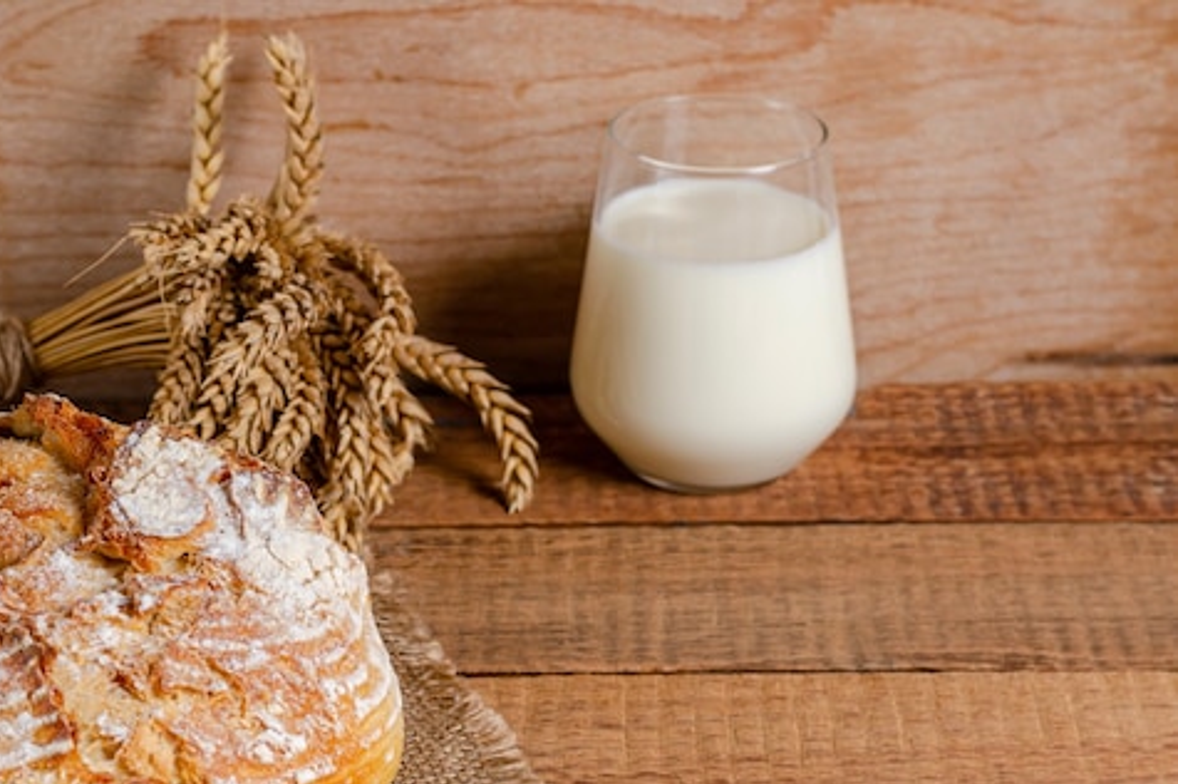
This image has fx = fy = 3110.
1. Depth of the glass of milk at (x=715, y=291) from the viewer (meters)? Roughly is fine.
0.83 m or so.
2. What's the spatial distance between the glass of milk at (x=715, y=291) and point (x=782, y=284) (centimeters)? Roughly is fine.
The distance is about 2 cm.
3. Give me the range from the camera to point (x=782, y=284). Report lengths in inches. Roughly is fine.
Depth: 33 in.
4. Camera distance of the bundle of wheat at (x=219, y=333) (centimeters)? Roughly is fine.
The camera is 84 cm from the bundle of wheat at (x=219, y=333).
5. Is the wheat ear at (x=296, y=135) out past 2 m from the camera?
nope
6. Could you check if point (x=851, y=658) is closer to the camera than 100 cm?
yep
